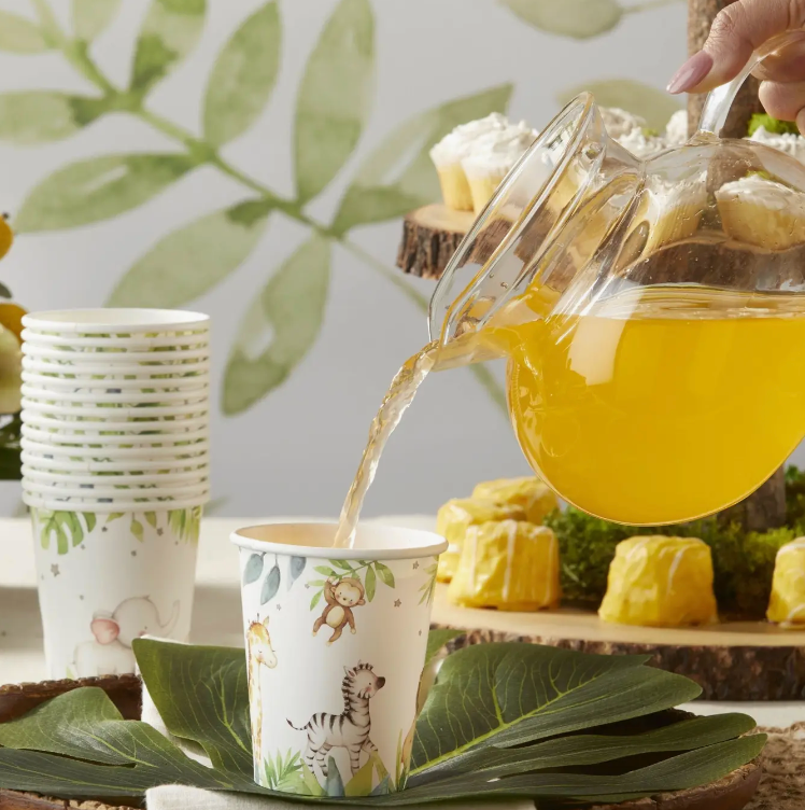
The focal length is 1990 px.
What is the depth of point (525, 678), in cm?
74.5
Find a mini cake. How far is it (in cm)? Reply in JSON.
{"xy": [660, 583], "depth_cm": 90.9}
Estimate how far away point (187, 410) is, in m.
0.846
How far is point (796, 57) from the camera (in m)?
0.792
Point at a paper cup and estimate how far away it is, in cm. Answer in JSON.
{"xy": [335, 650], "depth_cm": 64.5}
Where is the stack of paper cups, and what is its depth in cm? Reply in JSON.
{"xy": [115, 477], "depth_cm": 83.6}
